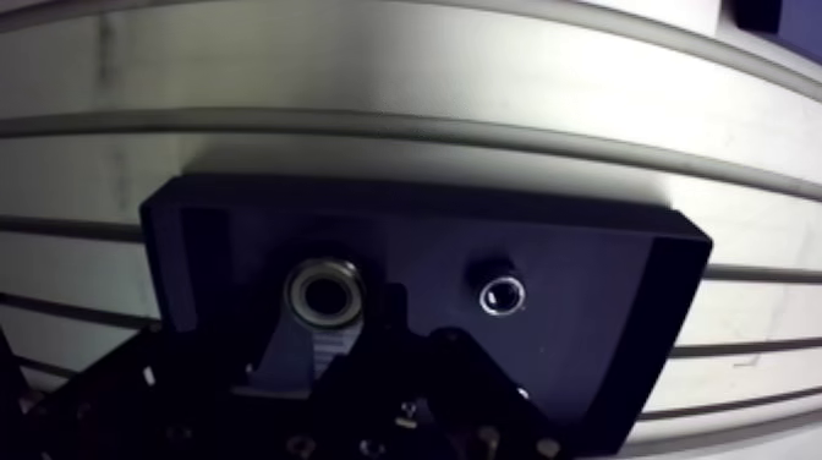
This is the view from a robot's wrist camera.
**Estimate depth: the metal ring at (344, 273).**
~17.1cm

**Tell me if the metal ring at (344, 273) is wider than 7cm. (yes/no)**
No

